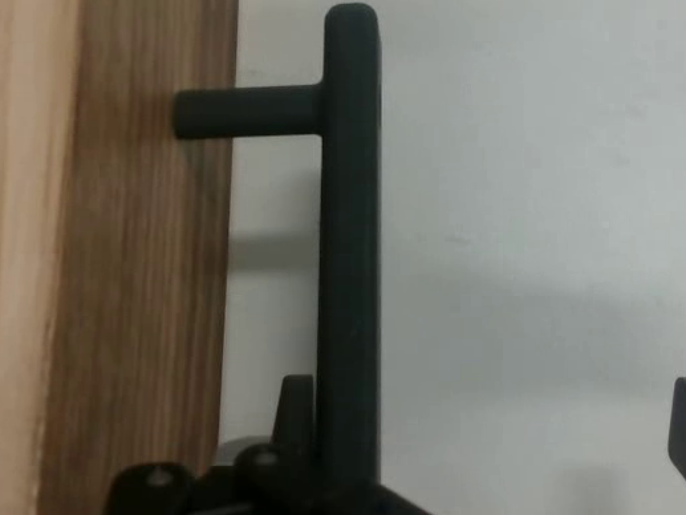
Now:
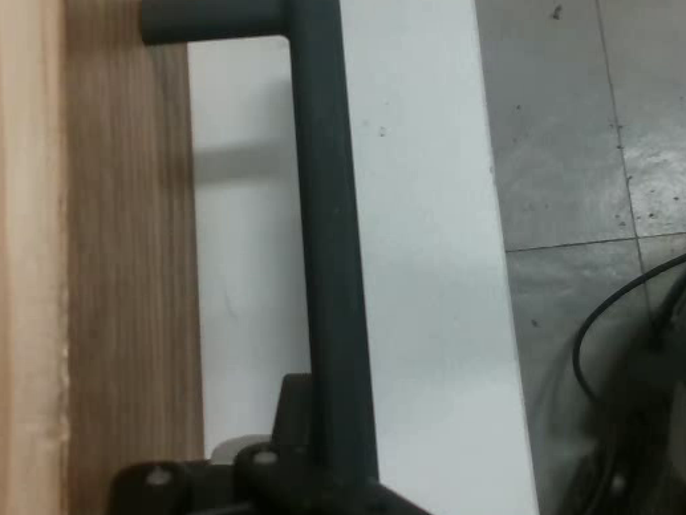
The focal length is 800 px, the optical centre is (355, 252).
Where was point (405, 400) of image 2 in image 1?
out of view
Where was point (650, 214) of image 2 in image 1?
out of view
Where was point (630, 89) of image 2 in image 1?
out of view
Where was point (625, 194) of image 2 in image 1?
out of view
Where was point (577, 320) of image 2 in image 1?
out of view
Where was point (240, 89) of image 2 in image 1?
out of view
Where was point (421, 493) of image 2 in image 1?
out of view
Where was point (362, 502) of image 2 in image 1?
on the gripper
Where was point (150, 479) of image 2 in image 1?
on the gripper
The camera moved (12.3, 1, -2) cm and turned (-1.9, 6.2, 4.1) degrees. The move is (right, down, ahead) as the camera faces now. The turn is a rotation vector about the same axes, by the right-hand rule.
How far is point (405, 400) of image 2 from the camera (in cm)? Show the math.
In image 1: out of view, so can't triangulate
Estimated depth ≈ 26.6 cm
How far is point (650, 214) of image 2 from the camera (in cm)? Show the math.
In image 1: out of view, so can't triangulate
Estimated depth ≈ 87.0 cm
